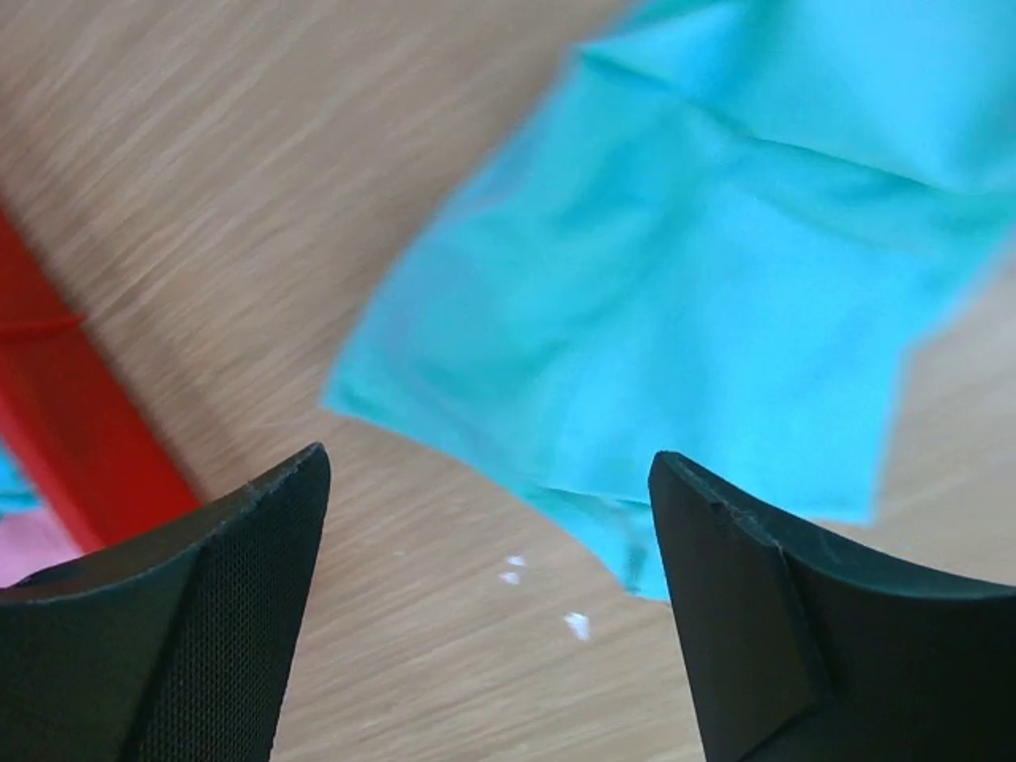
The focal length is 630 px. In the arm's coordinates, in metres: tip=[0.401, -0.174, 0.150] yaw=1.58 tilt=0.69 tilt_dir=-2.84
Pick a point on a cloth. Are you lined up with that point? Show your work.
Cloth: pixel (704, 261)
Where the gripper would land, going straight down: (563, 368)
Gap right in the picture ≈ 0.053 m
Gap up in the picture ≈ 0.045 m
Picture right, in the arm's axes = (cos(yaw), sin(yaw)) = (cos(1.58), sin(1.58)) = (-0.009, 1.000)
Picture up, in the arm's axes = (-sin(yaw), cos(yaw)) = (-1.000, -0.009)
Move = gap right · picture right + gap up · picture up = 0.053 · (-0.009, 1.000) + 0.045 · (-1.000, -0.009) = (-0.045, 0.053) m
New position = tip + move = (0.401, -0.174) + (-0.045, 0.053) = (0.356, -0.121) m
Length of the move = √((-0.045)² + 0.053²) = 0.070 m
Lined up (within 0.02 m)? 0.070 ≥ 0.02, so no
